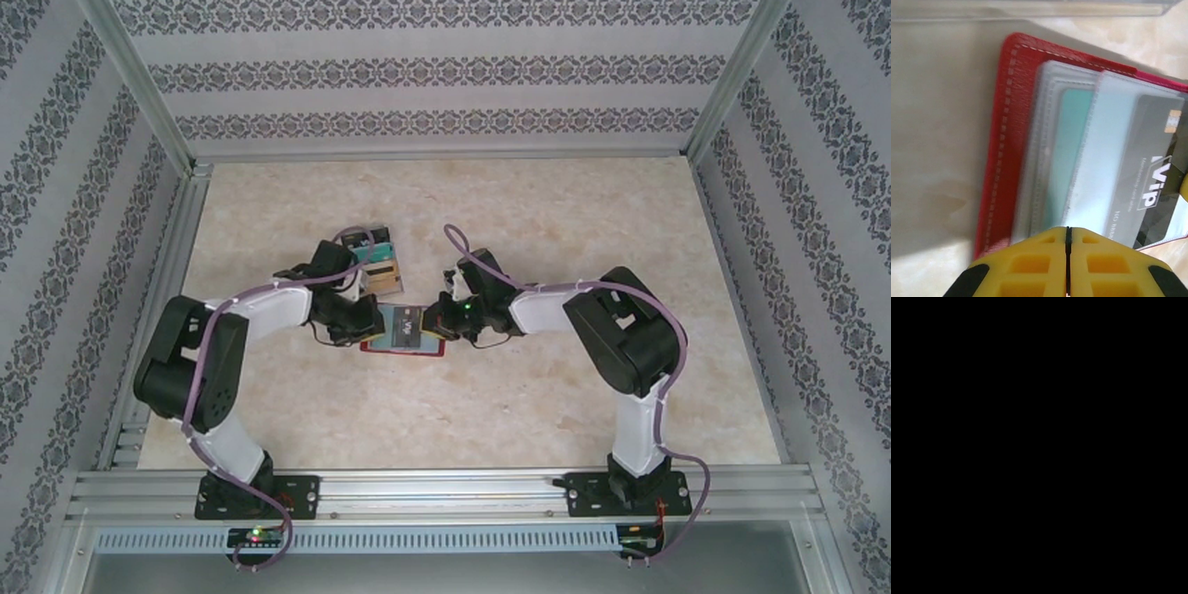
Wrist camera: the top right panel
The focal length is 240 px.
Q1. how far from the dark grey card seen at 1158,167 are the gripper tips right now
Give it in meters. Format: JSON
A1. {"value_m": 0.062}

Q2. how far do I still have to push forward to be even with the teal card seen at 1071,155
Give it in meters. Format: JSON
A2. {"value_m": 0.016}

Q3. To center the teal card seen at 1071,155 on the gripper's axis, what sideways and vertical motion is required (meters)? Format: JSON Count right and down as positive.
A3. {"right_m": 0.001, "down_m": -0.028}

